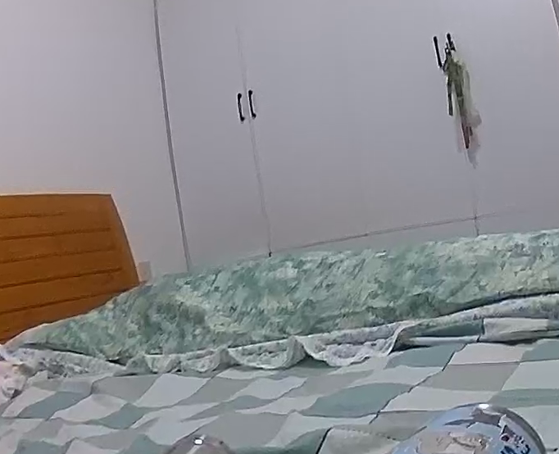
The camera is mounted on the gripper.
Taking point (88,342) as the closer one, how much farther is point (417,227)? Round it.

About 0.9 m

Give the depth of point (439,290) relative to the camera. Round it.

About 1.0 m

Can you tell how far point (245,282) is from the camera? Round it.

About 1.4 m

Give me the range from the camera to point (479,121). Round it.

About 2.1 m

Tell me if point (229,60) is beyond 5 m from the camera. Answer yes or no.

No

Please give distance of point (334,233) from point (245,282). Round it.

About 1.1 m

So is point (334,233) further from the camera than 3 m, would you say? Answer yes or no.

No

